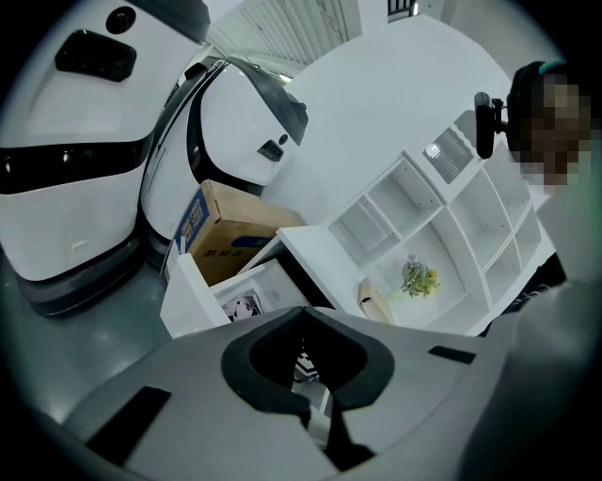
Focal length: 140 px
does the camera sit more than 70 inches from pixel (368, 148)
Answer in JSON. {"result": false}
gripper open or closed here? It looks partly open, with a gap between the black fingers.
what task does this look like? The exact task isn't clear, but the gripper is by a white shelf unit and an open drawer, so it may be putting something away or taking something out.
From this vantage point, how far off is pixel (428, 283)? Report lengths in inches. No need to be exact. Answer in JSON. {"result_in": 23}
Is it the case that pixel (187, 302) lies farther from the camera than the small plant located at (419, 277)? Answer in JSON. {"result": false}
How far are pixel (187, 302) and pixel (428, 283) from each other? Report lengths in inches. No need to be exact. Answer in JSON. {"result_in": 36}
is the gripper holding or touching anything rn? It doesn't look like it's gripping anything, though the view between the fingers is partly blocked.
